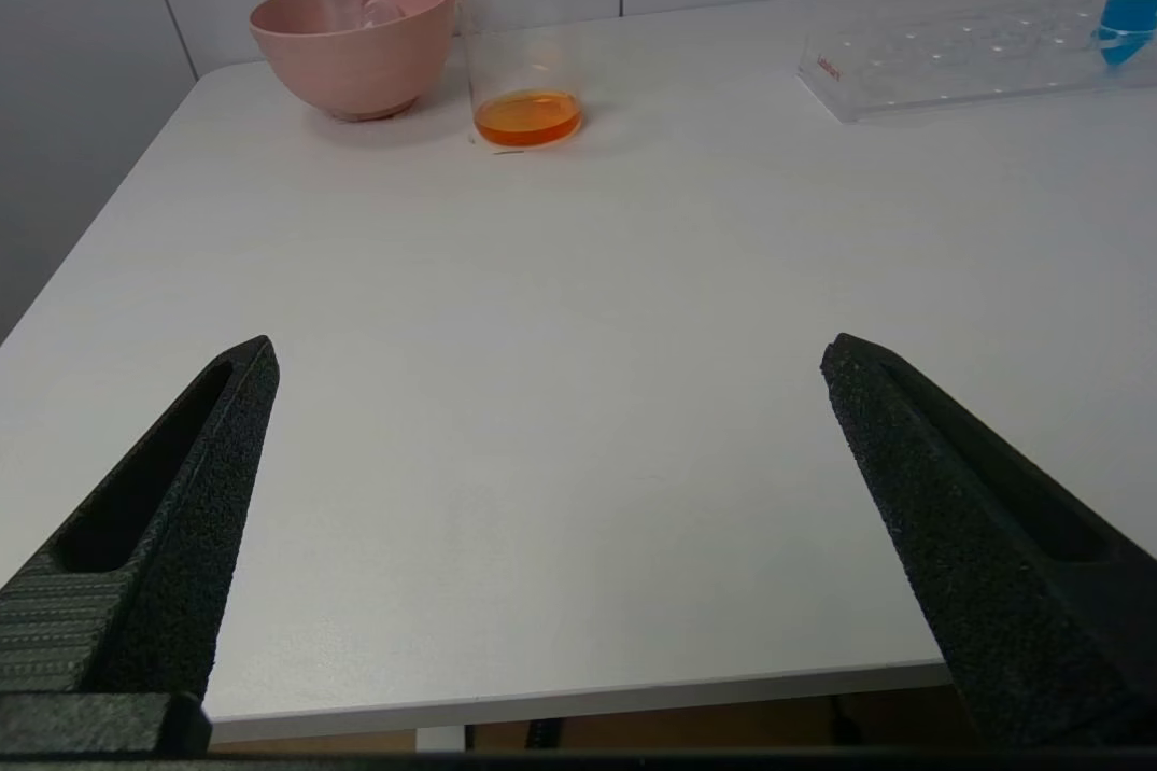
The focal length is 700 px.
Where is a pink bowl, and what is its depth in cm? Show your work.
Pixel: (361, 72)
Edge pixels: (267, 58), (446, 58)
Span in pixels = 446 − 267 = 179 px
Actual span ≈ 12.2 cm
Depth = focal length × actual span ÷ span in pixels = 700 × 12.2 ÷ 179 = 47.7 cm
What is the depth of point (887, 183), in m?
0.38
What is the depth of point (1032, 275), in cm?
31.3
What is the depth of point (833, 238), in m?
0.35
